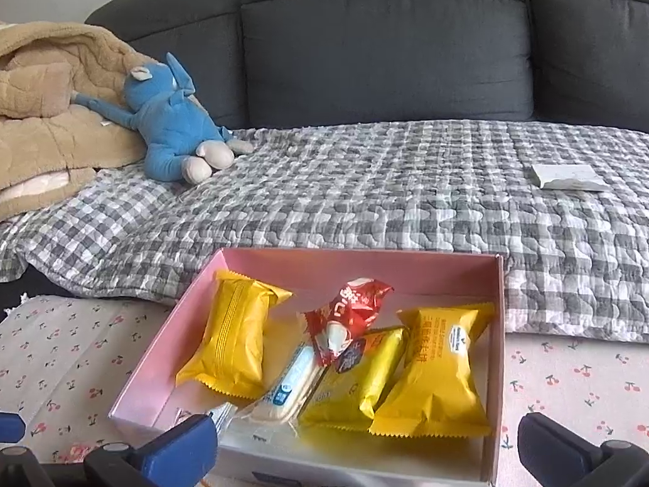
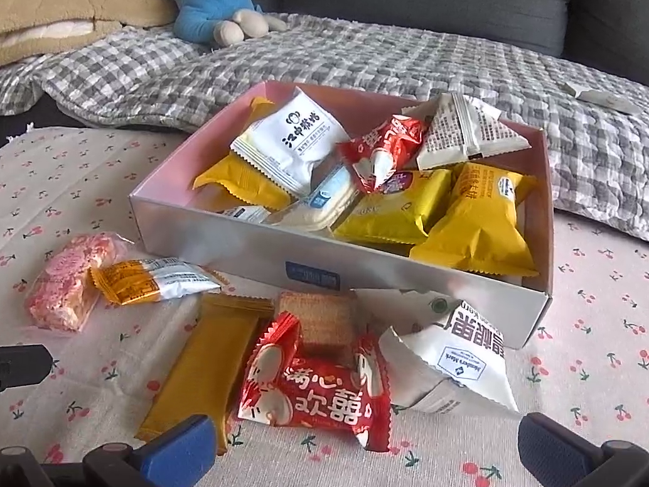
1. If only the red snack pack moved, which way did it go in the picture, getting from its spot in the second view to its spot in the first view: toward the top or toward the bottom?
Toward the bottom
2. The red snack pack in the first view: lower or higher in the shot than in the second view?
Lower
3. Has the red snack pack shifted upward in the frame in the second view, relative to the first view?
Yes
